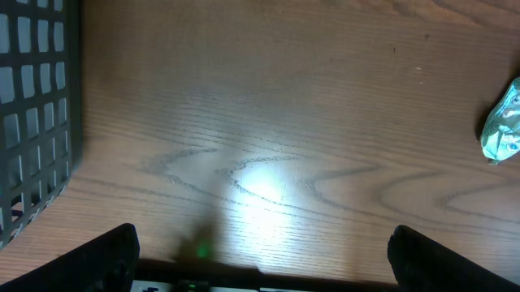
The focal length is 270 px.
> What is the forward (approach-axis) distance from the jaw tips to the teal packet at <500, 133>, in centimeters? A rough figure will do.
about 21 cm
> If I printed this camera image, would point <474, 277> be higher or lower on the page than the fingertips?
lower
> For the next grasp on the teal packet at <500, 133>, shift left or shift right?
right
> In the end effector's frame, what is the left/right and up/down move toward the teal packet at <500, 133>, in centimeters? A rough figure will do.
27 cm to the right, then 5 cm down
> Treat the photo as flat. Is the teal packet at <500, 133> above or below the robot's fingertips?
above
